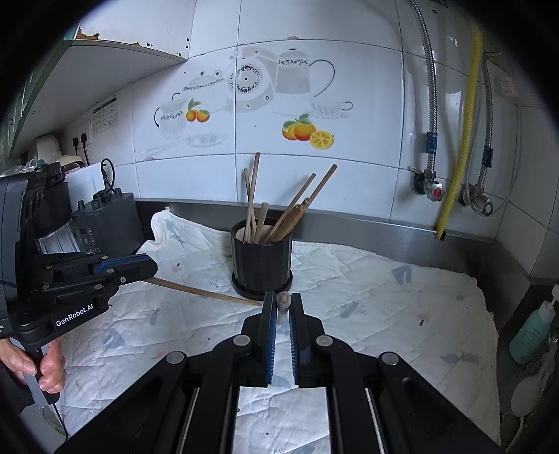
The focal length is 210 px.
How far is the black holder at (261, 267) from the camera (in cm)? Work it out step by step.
Physical span: about 9.7 cm
Edge pixels: (233, 260), (290, 259)
Span in the image = sqrt((290 - 233)^2 + (260 - 259)^2) = 57 px
Distance from the camera = focal length * physical span / span in the image = 210 * 9.7 / 57 = 35.7 cm
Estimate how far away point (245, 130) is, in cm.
39.2
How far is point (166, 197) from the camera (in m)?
0.512
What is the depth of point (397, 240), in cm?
39.3
